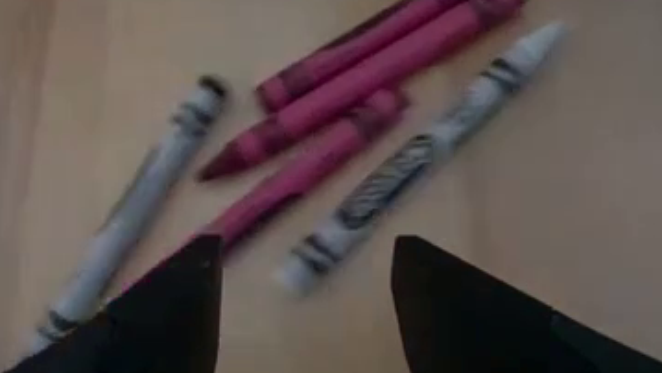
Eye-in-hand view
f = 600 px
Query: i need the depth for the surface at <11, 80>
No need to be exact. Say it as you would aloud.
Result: Sixteen centimetres
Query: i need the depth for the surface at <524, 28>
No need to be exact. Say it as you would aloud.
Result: Fifteen centimetres
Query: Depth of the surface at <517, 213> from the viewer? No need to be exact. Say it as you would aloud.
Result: Fourteen centimetres
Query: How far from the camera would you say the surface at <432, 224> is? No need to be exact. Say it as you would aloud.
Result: Fourteen centimetres
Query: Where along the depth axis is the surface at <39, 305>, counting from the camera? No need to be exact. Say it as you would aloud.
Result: Fifteen centimetres
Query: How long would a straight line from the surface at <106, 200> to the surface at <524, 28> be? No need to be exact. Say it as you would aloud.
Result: Twelve centimetres
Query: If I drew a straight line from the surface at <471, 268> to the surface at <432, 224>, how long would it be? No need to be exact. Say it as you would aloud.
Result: Five centimetres
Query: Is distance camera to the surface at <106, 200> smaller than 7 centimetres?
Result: Nope
